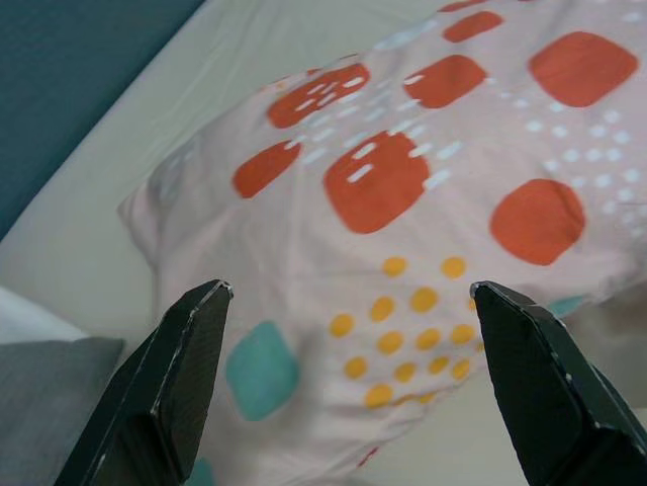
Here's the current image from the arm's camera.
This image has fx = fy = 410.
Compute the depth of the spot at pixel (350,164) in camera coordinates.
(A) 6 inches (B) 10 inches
B
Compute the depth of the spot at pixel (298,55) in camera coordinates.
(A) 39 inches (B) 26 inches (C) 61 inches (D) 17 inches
B
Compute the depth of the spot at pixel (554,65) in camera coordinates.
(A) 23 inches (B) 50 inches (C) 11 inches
C
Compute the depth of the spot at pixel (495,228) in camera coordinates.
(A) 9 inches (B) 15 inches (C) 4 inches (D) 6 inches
A
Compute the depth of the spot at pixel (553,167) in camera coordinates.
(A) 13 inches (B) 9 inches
B
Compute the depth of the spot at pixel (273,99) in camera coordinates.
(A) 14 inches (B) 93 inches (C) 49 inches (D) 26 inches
A
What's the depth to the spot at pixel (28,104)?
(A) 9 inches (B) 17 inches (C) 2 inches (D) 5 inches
B
